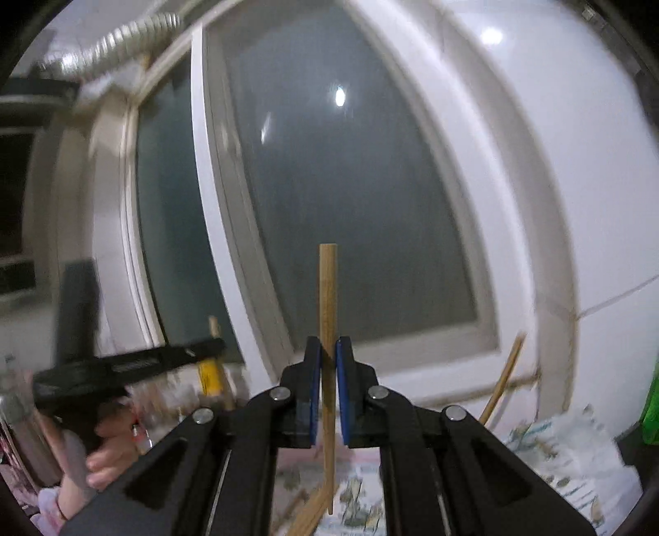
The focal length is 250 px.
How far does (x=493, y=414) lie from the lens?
245 mm

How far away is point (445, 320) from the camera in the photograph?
0.287 metres

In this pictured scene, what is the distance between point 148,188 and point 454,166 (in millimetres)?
684

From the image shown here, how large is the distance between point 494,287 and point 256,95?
467 millimetres

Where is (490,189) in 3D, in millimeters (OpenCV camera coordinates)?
(184, -100, 228)

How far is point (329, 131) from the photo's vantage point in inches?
12.09

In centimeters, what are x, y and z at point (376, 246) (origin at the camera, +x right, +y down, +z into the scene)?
(6.1, -3.9, 30.7)

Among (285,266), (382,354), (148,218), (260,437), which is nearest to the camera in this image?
(260,437)

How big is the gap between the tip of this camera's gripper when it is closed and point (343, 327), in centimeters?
20.9

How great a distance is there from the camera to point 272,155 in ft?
1.127

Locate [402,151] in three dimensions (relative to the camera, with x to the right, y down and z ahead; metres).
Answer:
(0.094, -0.158, 0.278)

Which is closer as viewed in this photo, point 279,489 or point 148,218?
point 279,489

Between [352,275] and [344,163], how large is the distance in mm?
149

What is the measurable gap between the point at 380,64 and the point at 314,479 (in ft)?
2.053

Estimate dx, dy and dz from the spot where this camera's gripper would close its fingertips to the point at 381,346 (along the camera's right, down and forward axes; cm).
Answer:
(7.1, 5.5, 19.1)

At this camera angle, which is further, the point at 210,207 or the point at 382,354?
the point at 210,207

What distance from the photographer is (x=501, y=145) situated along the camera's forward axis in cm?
18.5

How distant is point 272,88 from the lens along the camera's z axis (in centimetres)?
33.1

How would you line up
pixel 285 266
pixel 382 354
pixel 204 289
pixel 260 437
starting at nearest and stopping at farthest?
1. pixel 260 437
2. pixel 382 354
3. pixel 285 266
4. pixel 204 289

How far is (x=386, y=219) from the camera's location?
298mm

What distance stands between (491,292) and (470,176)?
134 millimetres

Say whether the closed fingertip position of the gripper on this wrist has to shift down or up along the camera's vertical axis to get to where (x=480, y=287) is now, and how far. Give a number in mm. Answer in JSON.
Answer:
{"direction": "up", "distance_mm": 25}

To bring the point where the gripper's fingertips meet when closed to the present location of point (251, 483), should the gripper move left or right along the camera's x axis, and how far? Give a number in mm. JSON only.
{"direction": "left", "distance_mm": 19}

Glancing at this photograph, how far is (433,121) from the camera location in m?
0.238

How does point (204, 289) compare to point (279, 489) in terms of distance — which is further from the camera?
point (204, 289)

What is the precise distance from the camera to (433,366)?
0.292 metres

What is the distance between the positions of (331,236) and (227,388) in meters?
0.303
